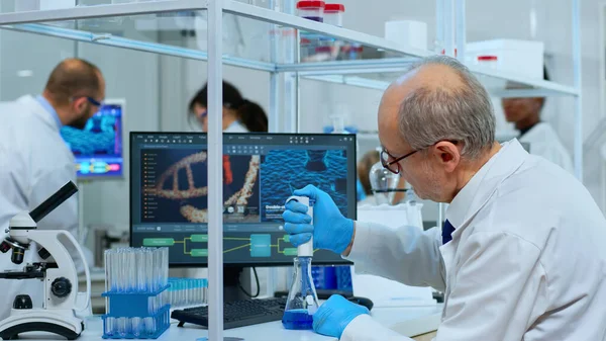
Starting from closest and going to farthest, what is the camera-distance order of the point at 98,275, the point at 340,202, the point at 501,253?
the point at 501,253
the point at 340,202
the point at 98,275

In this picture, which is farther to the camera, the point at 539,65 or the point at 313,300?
the point at 539,65

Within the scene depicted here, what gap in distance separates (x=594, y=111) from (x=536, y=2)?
2.45 feet

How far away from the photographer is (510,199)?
1594 mm

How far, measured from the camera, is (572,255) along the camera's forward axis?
157 centimetres

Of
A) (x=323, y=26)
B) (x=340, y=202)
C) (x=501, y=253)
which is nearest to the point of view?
(x=501, y=253)

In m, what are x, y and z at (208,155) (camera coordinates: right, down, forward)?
(-0.18, -0.03, 1.64)

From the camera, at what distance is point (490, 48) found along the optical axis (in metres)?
3.44

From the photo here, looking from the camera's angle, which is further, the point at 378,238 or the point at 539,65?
the point at 539,65

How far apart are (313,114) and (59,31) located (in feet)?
9.97

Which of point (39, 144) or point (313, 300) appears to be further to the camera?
point (39, 144)

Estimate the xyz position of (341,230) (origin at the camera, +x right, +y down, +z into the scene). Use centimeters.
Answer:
(10, 15, 215)

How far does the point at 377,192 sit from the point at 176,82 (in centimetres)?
386

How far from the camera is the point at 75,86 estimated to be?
12.5 ft

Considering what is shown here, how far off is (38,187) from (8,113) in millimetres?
458

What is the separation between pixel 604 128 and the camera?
16.5ft

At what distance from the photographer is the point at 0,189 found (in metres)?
2.99

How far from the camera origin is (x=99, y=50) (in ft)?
19.8

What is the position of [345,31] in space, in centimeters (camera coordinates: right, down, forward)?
(10, -32, 201)

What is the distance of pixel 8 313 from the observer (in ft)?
6.83

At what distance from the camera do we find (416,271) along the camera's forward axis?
2223 mm

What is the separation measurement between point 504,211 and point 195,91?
4.88 meters

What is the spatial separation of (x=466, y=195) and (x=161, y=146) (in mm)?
890
